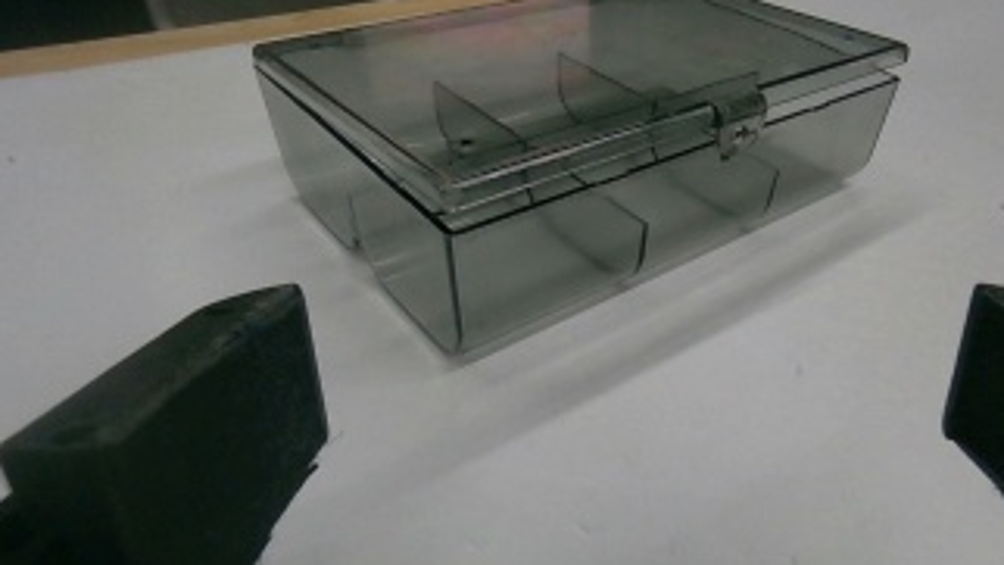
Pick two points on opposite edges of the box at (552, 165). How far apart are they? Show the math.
Actual span ~ 20.8 cm
Opposite edges: (311, 206), (886, 110)
Span in pixels = sqrt((886 - 311)**2 + (206 - 110)**2) = 583 px
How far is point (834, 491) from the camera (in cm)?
16.0
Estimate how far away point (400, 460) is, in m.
0.157
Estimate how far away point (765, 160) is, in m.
0.221
